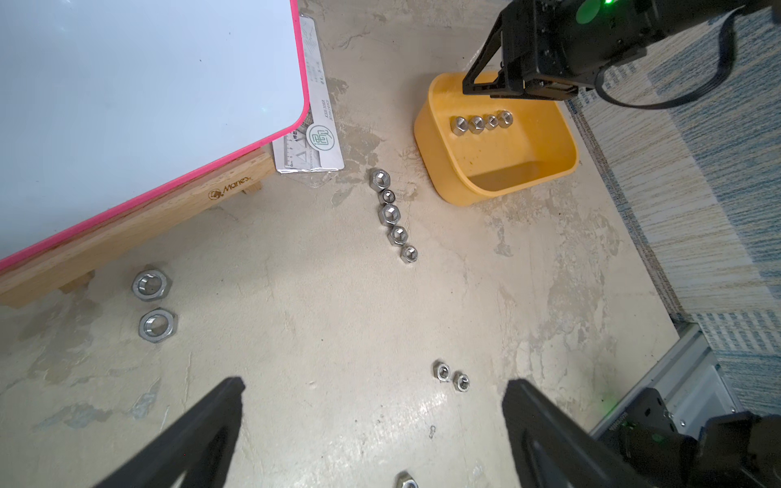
Looking at the whiteboard @ (142,88) and the shallow yellow-orange plastic tray @ (478,166), the one lying closer to the gripper's fingertips is the whiteboard.
the depth move for the wooden stand @ (63,266) to reach the shallow yellow-orange plastic tray @ (478,166), relative to the camera, is farther
Increasing the gripper's distance from the wooden stand @ (63,266) requires a lateral move to the right.
Considering only the image's vertical axis, the way the wooden stand @ (63,266) lies from the whiteboard @ (142,88) is down.
